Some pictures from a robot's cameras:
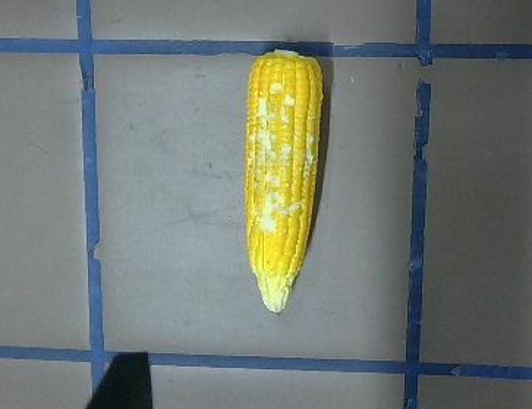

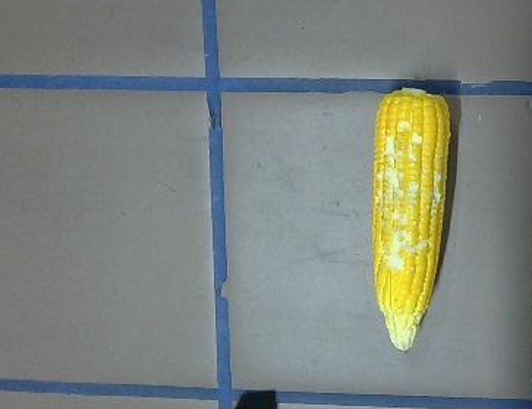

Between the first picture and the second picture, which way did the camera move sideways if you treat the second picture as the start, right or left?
right
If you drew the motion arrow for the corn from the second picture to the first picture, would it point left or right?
left
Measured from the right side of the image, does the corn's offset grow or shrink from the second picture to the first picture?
grow
